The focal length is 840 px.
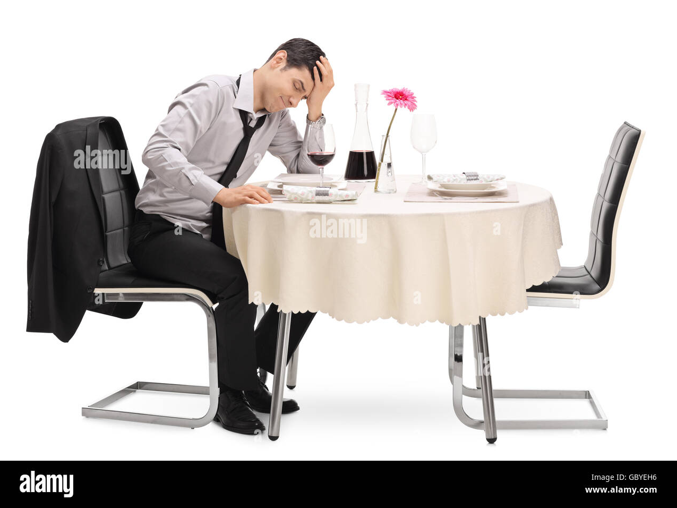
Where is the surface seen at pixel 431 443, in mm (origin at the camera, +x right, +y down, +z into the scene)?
(403, 822, 3656)

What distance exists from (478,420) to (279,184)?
4.62 feet

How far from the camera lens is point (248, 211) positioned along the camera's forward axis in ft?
11.5

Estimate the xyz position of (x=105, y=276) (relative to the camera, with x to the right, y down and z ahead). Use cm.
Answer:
(-107, 10, 389)

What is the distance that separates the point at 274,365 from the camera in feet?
12.2

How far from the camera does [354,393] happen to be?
4.29 meters

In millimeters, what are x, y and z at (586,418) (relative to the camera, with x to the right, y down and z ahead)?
(1150, 762, 3905)

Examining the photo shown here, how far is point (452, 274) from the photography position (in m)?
3.27

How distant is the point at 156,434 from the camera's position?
3795 mm

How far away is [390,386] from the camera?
14.4 ft

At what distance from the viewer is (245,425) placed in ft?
12.5

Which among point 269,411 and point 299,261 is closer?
point 299,261

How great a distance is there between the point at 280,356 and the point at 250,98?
1239mm

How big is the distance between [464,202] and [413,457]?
1079 mm

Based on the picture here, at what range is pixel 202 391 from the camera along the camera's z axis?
4344 millimetres

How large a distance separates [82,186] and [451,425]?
78.6 inches

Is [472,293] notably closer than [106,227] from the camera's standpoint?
Yes

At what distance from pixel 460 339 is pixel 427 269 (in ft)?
1.85

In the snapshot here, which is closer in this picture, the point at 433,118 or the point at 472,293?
the point at 472,293

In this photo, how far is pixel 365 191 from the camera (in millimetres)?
3875

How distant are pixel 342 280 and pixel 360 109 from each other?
4.25 feet
